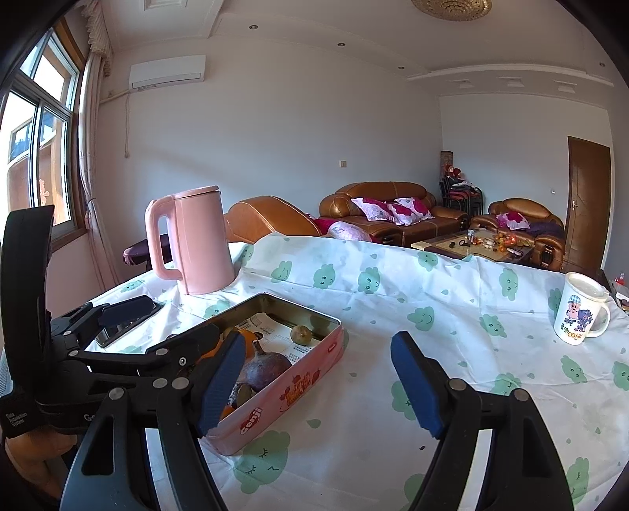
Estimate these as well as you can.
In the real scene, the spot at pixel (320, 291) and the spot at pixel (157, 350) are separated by 36.9 cm, point to point.
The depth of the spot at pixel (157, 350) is 9.8 cm.
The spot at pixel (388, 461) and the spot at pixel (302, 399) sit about 11.0 cm from each other.
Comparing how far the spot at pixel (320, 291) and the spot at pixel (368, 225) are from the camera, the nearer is the spot at pixel (320, 291).
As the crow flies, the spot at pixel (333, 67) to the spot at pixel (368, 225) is 227.8 cm.
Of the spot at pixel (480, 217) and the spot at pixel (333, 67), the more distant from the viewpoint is the spot at pixel (480, 217).
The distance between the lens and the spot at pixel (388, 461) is 15.2 cm.
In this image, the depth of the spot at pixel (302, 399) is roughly 22.8 cm.
